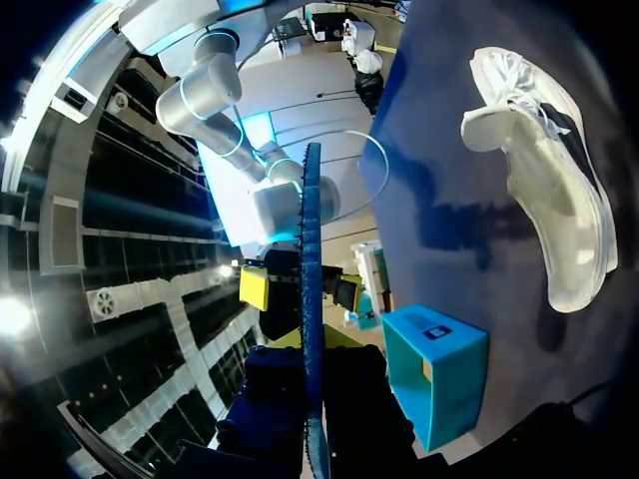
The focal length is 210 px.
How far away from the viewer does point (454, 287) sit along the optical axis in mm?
404

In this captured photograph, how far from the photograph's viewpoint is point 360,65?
1591 mm

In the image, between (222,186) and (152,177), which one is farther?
(152,177)

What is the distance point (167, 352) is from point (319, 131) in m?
4.795

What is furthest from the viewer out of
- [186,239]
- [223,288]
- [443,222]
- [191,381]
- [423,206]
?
[223,288]

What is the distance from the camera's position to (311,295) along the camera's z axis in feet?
0.240

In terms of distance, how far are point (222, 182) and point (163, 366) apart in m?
4.006

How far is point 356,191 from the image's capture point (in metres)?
2.143

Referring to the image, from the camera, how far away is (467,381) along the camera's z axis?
27.2cm

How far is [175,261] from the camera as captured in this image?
4.037 m

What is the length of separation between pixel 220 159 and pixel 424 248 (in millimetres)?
1596

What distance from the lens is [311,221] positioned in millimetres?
80

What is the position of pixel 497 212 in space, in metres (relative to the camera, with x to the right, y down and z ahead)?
(0.280, -0.051, 0.236)

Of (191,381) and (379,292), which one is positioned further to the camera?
(191,381)

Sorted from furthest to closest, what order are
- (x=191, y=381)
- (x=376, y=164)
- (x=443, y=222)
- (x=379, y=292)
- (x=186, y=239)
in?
(x=186, y=239), (x=191, y=381), (x=379, y=292), (x=376, y=164), (x=443, y=222)

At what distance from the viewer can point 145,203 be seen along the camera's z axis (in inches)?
132.48

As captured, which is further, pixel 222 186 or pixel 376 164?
pixel 222 186

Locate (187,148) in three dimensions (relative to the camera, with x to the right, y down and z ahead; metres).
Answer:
(-3.680, -2.732, 4.687)

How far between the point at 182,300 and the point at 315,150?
5.132 meters

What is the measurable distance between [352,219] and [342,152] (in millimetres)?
729

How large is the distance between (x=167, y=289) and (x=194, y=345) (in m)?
1.448

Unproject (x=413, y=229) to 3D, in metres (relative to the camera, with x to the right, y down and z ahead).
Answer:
(0.285, -0.047, 0.579)

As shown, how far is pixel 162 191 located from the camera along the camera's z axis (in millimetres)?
3854
